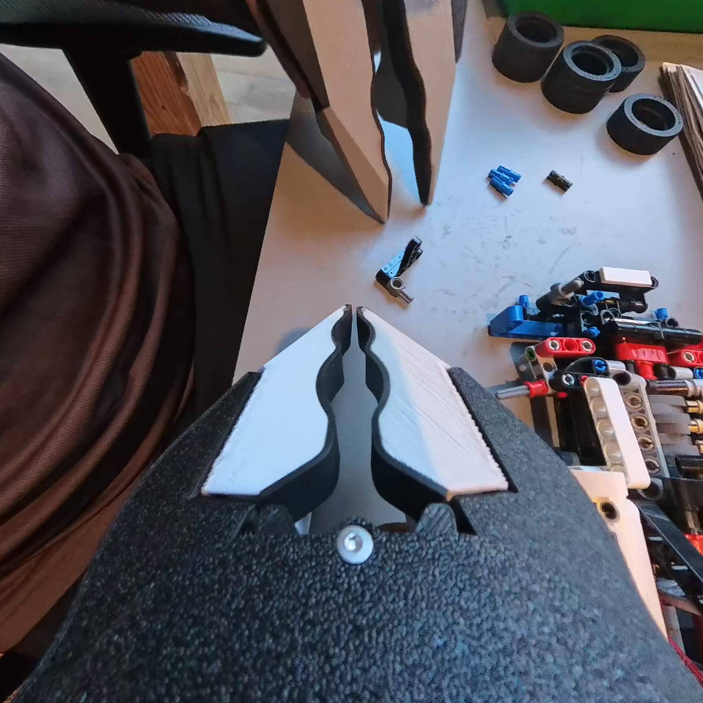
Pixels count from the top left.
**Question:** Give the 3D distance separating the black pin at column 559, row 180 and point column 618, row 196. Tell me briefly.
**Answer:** Roughly 1.7 in in a straight line.

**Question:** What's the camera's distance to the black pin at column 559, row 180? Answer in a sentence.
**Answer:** It's 7.8 in away.

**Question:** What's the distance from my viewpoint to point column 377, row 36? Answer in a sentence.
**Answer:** It's about 6.3 in away.

